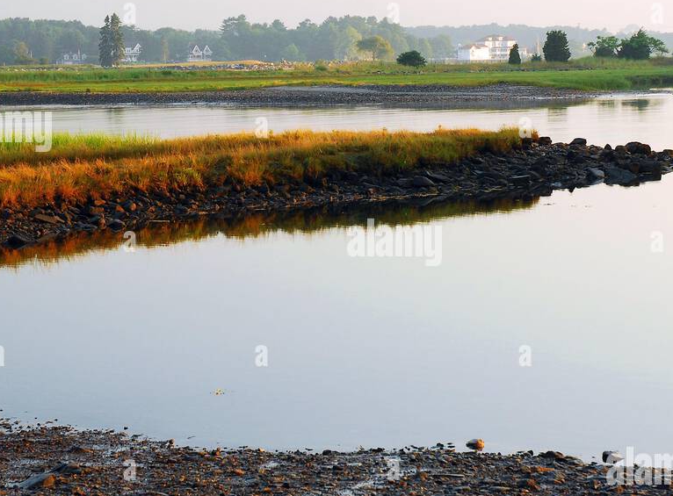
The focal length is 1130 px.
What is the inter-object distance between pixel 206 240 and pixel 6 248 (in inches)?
221

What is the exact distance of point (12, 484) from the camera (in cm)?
1215

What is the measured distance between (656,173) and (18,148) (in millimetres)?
27202

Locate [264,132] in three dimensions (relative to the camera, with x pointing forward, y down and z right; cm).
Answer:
(5133, -520, -324)

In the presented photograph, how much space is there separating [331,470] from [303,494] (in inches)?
40.9

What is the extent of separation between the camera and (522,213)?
39.9 m

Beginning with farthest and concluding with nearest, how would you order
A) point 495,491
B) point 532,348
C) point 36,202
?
1. point 36,202
2. point 532,348
3. point 495,491

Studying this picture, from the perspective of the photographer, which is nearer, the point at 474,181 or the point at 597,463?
the point at 597,463

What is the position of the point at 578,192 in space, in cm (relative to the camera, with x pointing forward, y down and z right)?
(4602, -227, 991)

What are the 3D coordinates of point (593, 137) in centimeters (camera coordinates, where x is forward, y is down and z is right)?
(6323, -623, 1444)

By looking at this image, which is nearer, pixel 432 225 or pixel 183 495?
pixel 183 495

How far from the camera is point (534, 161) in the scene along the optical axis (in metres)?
50.2

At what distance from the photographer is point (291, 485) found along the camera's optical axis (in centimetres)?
1197

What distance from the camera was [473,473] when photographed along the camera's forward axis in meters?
12.4

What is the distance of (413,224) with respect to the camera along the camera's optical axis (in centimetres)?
3681

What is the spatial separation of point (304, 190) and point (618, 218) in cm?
1142

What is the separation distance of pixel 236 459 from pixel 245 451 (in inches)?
17.0

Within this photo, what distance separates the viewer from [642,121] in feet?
258

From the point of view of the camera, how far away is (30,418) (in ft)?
51.0

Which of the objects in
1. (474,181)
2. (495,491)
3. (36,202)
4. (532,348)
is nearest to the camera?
(495,491)

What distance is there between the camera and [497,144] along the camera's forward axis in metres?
51.1

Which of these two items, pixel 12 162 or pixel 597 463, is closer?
pixel 597 463

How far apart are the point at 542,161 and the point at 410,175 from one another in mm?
8368
